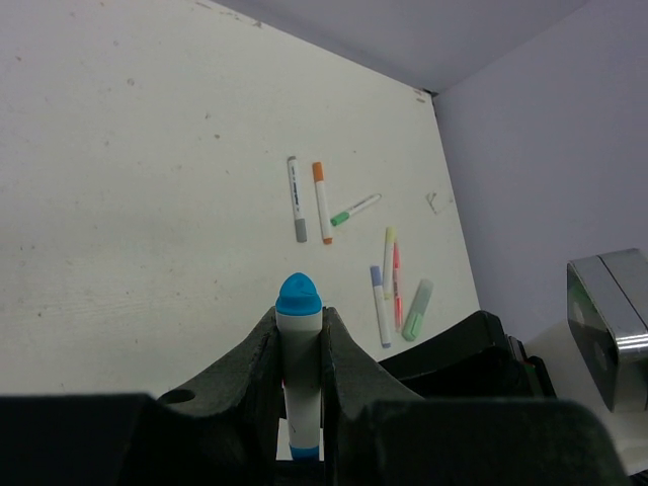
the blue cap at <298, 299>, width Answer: 1.1 cm.
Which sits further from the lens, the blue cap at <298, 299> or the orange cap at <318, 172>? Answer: The orange cap.
